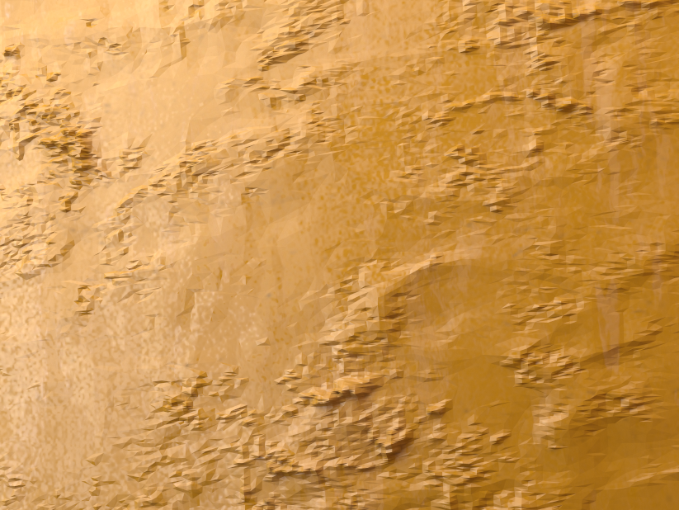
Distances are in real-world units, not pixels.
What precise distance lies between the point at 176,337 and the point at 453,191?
1.48 feet

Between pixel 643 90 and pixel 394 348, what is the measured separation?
0.49 meters

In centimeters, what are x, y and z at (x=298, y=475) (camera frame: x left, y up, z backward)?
(5, -31, -103)

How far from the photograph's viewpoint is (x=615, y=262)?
0.89 m

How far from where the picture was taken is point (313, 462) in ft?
3.33

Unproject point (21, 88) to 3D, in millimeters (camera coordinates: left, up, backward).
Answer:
(455, 243, -1217)

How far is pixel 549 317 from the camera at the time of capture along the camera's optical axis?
36.3 inches

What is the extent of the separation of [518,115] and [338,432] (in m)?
0.50

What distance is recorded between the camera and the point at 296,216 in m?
1.06

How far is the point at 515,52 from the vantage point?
97 cm

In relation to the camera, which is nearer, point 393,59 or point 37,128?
point 393,59

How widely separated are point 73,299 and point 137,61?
0.36 meters

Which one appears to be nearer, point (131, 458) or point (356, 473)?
point (356, 473)

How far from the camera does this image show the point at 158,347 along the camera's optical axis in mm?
1119

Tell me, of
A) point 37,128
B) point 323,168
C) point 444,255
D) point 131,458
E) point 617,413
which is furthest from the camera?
point 37,128

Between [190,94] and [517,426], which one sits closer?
[517,426]

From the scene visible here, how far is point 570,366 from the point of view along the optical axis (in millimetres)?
905

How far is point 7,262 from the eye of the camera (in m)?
1.21

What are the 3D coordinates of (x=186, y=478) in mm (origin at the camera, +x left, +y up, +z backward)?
(205, -320, -1088)

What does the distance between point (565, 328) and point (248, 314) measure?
45cm

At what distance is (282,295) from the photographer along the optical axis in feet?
3.47

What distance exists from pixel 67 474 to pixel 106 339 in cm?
20

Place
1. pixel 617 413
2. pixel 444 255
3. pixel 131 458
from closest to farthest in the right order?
pixel 617 413 < pixel 444 255 < pixel 131 458
